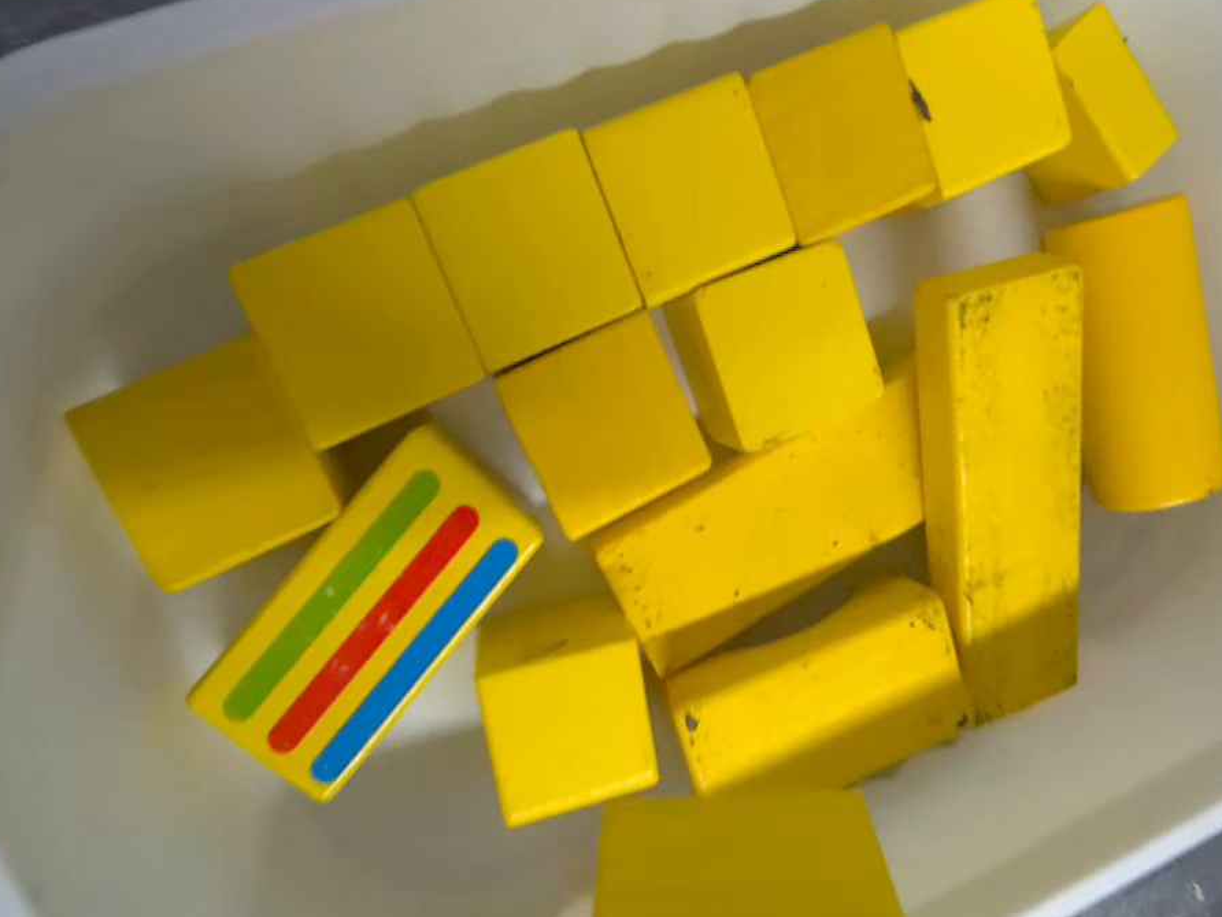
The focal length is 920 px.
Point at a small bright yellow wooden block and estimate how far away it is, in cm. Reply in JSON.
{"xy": [518, 224], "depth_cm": 15.4}
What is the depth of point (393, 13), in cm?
11.7
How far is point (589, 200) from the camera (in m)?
0.156
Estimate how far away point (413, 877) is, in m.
0.188
